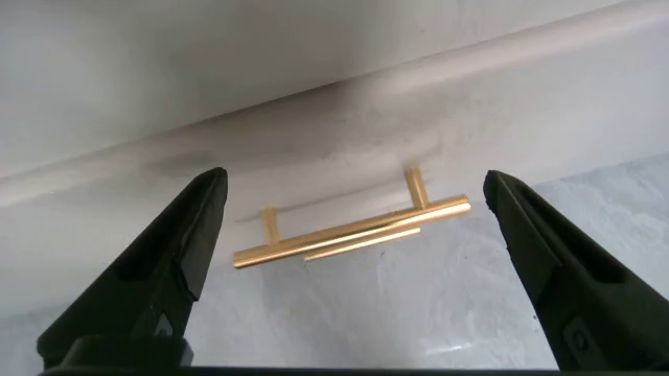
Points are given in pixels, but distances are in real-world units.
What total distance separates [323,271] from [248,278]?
156mm

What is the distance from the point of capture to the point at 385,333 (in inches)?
23.58

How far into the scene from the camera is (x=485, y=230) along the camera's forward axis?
61.0 centimetres

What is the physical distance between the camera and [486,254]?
600mm

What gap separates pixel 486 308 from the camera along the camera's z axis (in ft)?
1.906

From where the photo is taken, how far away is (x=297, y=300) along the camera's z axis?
2.130ft

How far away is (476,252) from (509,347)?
16.3 centimetres

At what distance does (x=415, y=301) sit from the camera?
60.3 cm

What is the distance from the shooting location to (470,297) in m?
0.588

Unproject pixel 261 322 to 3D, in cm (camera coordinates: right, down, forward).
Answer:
(-13.8, 26.3, 66.0)

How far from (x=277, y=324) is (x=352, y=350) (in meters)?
0.152

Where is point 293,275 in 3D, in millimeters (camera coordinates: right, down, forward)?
(-77, 172, 661)

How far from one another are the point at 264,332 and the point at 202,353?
0.133 meters

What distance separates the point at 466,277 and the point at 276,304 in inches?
13.96

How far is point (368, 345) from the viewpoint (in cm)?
60.0

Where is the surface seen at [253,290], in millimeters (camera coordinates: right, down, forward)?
(-157, 207, 675)

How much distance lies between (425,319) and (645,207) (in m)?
0.419

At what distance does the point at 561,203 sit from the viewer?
0.601m
